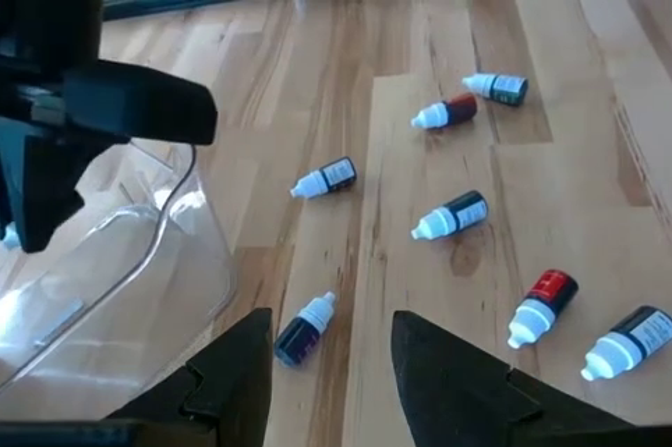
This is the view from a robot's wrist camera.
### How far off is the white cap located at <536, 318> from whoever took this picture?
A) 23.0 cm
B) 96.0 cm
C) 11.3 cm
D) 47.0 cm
A

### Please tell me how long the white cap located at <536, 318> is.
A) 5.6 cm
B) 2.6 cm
B

